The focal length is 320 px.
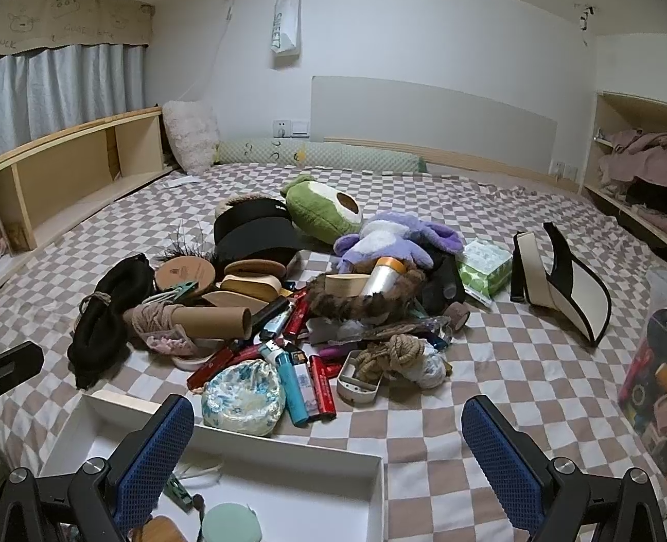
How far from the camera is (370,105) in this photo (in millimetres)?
1280

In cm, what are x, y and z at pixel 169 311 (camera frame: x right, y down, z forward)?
(-22.3, 5.0, 38.7)

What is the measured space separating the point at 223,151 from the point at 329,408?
1.32 m

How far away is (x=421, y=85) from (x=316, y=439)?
1.41m

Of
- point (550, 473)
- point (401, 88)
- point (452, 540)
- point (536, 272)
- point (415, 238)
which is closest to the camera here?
point (550, 473)

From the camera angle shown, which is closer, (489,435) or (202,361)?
(489,435)

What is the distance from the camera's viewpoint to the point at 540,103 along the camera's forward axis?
1.12 metres

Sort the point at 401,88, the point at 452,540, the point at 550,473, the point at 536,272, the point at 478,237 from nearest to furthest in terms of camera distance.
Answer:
the point at 550,473
the point at 452,540
the point at 536,272
the point at 478,237
the point at 401,88

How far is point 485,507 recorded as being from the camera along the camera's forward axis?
0.20m

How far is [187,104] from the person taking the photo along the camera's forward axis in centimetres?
111.4

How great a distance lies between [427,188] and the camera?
1.10 meters

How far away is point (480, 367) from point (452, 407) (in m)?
0.09

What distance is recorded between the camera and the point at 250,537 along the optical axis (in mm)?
178

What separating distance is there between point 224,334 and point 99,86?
1.39 meters

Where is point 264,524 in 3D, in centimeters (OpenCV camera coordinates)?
(-5.9, 21.2, 20.0)

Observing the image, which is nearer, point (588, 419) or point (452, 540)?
point (452, 540)

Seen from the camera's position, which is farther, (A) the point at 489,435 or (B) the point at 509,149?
(B) the point at 509,149

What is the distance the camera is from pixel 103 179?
3.505ft

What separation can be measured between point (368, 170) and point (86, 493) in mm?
1325

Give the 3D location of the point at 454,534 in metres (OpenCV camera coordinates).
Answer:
(0.106, 0.220, 0.187)

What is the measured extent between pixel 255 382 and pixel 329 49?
138.7cm

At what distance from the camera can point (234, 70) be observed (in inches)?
48.45

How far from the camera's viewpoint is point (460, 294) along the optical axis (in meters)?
0.47
